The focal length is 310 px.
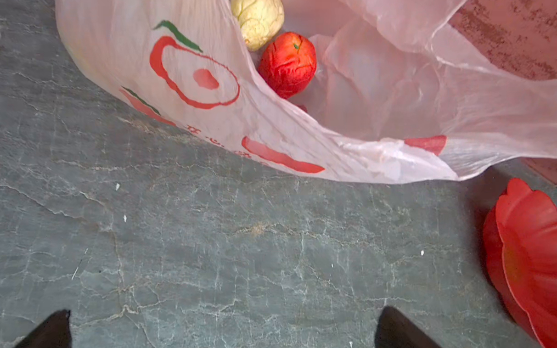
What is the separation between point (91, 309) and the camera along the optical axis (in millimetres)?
242

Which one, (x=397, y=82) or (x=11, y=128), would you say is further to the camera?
(x=397, y=82)

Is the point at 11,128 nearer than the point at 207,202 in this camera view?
Yes

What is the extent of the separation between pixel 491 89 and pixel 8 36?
1.294 ft

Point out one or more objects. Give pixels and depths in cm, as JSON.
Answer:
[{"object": "apple", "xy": [288, 64], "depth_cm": 36.5}]

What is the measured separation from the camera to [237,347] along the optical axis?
1.010ft

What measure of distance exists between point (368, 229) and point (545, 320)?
14.56 inches

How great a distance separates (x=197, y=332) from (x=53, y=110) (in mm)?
236

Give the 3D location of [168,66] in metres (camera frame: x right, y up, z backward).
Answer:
(-0.062, 0.056, -0.162)

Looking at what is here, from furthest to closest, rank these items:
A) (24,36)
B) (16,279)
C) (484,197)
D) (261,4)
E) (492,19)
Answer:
(484,197) > (492,19) > (261,4) > (24,36) > (16,279)

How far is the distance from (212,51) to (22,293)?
233mm

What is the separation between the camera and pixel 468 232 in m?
0.575

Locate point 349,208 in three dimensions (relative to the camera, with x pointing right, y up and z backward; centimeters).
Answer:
(8.9, -4.1, -43.8)

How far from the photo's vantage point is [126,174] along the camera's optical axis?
0.282 meters

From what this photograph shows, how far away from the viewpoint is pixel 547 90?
187mm

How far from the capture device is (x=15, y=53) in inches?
9.68

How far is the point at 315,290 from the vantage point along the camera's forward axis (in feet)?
1.232

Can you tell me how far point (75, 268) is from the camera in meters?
0.241
